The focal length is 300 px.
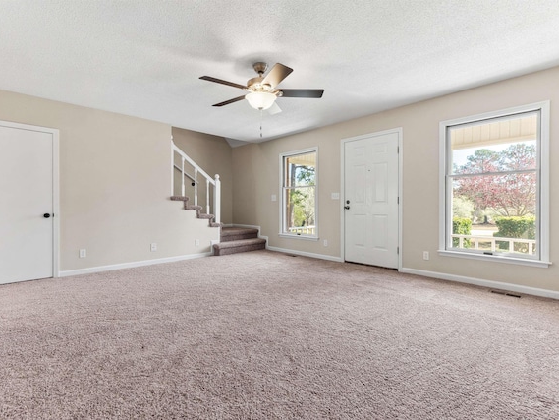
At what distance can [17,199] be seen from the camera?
3825mm

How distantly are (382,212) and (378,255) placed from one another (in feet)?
2.26

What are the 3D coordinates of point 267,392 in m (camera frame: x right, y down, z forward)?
(-0.06, 0.99, 1.60)

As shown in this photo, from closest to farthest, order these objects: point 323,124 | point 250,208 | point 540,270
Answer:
point 540,270 < point 323,124 < point 250,208

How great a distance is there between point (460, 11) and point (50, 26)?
10.6 ft

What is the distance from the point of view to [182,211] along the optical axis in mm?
5483

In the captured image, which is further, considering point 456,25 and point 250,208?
point 250,208

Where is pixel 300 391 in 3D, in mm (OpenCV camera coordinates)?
(112, 990, 1609)

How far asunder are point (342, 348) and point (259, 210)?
491cm

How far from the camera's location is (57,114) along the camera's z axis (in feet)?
13.6

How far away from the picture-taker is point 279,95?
9.98ft

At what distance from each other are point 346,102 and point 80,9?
3.18 meters

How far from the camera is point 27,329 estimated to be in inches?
94.9

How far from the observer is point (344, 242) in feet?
17.3

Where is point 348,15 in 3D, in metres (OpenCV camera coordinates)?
(0.53, -1.49, 2.27)

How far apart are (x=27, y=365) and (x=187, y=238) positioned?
3.74m

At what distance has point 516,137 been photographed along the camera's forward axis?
3528 millimetres

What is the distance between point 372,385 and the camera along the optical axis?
1674 millimetres

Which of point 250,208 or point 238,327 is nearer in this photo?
point 238,327

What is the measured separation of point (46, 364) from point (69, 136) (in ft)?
11.4

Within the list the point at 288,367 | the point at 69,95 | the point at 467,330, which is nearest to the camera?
the point at 288,367

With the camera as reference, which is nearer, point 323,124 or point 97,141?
point 97,141

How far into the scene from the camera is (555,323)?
8.33ft
